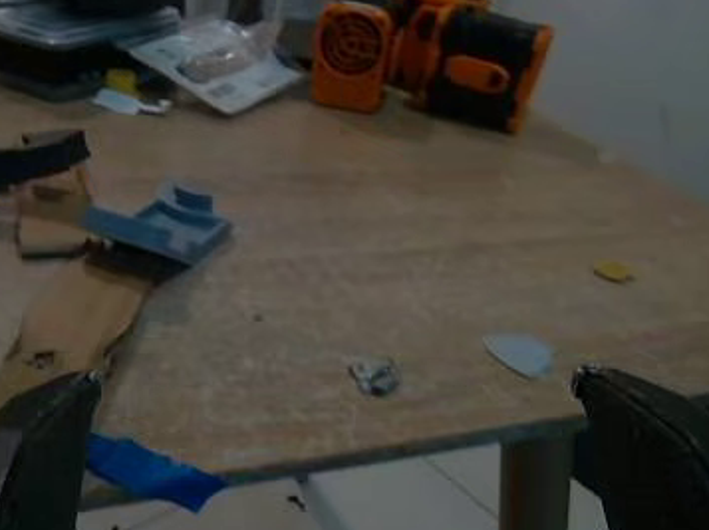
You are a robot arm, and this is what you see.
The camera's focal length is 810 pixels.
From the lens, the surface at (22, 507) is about three inches away.
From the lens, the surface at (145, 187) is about nineteen inches away.
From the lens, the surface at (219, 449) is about eleven inches away.
